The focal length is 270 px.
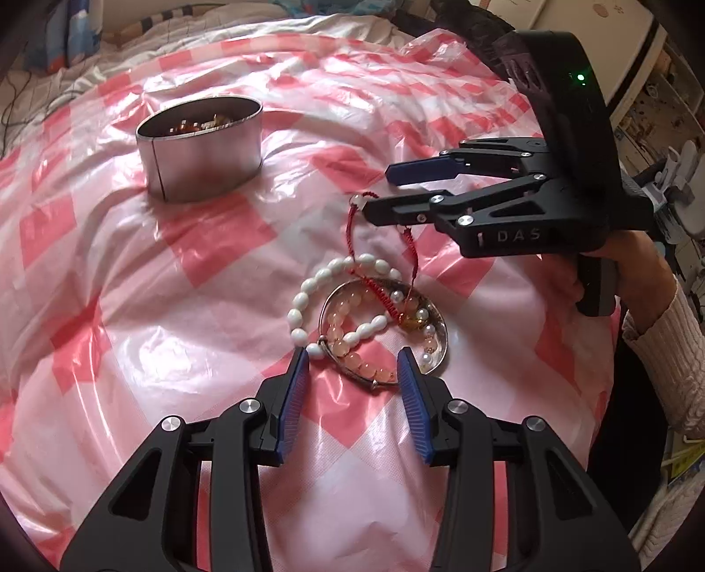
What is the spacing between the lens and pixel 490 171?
164mm

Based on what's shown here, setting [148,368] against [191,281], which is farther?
[191,281]

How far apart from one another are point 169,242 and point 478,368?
186 millimetres

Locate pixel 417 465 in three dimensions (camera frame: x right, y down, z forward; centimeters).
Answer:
(2.9, 7.7, 9.6)

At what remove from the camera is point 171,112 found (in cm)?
15.3

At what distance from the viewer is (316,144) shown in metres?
0.21

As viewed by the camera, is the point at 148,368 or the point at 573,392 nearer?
the point at 148,368

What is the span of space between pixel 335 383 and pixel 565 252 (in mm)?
124

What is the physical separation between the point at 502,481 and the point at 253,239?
0.18 m

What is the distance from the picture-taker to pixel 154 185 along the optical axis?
142mm

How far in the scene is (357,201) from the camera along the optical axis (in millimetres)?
180

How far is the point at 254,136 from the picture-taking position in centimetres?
16.0

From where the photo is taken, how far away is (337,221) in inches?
6.56

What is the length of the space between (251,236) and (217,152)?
0.208ft

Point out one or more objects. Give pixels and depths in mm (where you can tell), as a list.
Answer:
- pink bead bracelet [350,344]
- red cord bracelet [352,229]
- white bead bracelet [308,299]
- silver bangle [442,349]
- round metal tin [201,147]: 131 mm

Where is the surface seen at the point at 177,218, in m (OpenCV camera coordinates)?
(-0.104, -0.041, 0.136)

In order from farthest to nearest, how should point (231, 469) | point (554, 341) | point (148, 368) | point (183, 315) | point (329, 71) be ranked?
point (329, 71)
point (554, 341)
point (183, 315)
point (148, 368)
point (231, 469)

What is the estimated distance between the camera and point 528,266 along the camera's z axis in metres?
0.17
